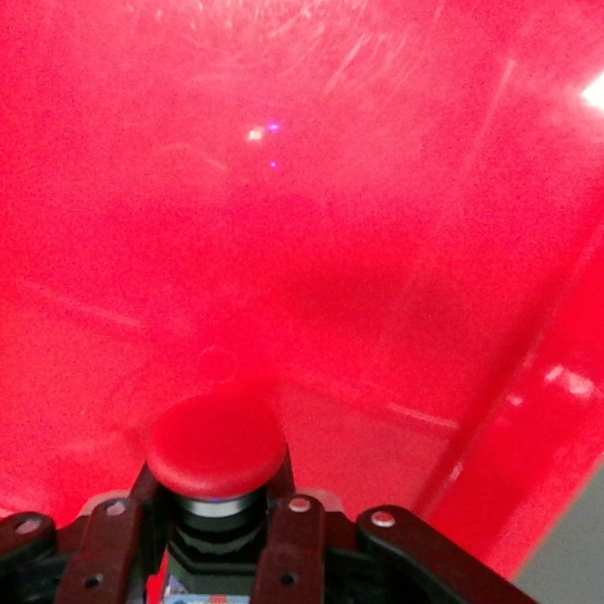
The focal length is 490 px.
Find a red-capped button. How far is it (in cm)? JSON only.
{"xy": [215, 447], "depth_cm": 12.7}
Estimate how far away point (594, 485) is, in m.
0.20
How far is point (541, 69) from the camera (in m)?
0.15
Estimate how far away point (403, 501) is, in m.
0.21
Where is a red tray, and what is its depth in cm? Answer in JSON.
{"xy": [364, 214], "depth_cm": 16.7}
